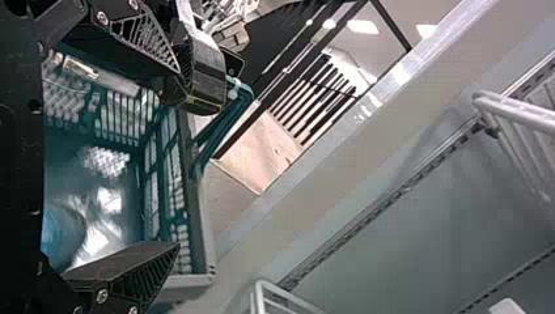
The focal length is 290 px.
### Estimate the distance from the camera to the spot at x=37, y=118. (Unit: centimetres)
around 7.8 cm

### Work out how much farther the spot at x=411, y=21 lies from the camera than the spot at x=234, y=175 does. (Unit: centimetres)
around 139.1 cm

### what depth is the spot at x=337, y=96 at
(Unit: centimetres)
around 338.8 cm

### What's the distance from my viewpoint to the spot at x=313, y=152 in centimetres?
around 29.6 cm

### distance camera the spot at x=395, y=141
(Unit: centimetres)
around 27.3 cm

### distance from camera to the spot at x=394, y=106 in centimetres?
around 25.7 cm

